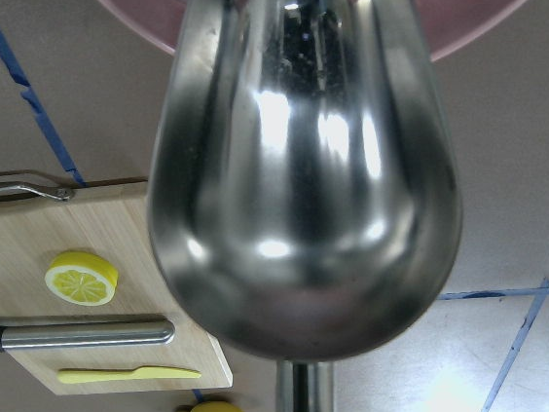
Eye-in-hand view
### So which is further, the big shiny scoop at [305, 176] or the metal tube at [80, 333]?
the metal tube

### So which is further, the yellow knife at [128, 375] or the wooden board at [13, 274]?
the yellow knife

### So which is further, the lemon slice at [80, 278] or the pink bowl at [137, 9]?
the lemon slice

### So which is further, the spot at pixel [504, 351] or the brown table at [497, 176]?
the spot at pixel [504, 351]

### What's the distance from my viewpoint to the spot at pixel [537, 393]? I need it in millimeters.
around 598 millimeters

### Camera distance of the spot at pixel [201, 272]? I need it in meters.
around 0.124 meters

